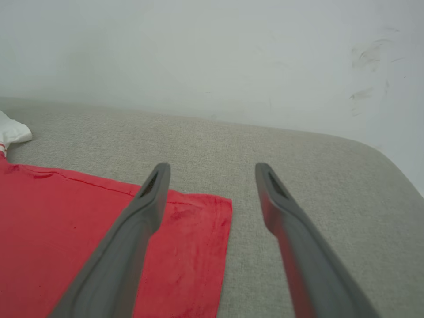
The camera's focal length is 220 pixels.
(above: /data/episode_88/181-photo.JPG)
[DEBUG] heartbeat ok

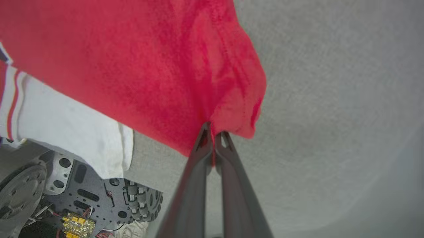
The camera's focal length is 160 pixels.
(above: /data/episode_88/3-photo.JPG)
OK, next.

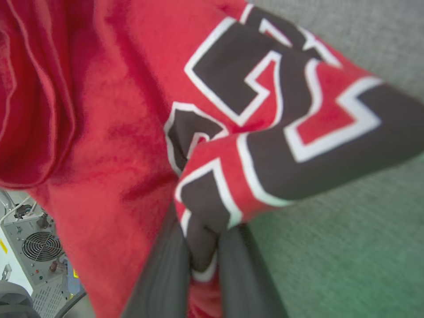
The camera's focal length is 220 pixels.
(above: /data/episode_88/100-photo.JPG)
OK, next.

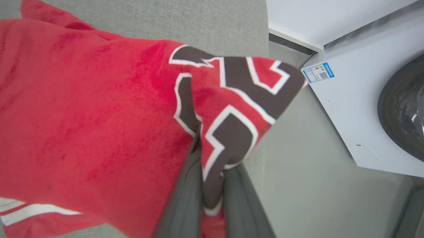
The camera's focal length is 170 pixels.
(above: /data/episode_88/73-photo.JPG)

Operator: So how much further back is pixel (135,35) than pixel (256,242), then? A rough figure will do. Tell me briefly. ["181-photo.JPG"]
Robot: Roughly 29 cm farther from the camera.
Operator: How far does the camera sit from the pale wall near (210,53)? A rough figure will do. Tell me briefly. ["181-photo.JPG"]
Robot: Looks like 49 cm.
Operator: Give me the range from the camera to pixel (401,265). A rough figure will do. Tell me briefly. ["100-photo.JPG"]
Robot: 7 cm from the camera.
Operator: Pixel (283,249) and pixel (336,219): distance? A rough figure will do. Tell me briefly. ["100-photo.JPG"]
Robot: I get 2 cm.
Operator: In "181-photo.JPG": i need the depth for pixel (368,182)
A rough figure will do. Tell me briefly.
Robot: Approximately 29 cm.
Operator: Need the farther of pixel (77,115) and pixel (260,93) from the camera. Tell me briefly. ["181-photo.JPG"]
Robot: The more distant is pixel (260,93).
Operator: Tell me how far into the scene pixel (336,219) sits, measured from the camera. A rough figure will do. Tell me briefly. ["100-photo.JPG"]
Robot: Pixel (336,219) sits about 8 cm away.
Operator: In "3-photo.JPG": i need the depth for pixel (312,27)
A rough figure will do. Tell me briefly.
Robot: It's about 13 cm away.
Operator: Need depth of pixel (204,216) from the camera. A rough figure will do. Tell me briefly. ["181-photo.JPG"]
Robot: It's roughly 22 cm from the lens.
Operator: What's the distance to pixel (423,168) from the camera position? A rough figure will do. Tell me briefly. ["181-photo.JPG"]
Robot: Somewhere near 60 cm.
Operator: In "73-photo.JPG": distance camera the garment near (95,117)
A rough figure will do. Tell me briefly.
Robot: The garment near (95,117) sits about 13 cm away.
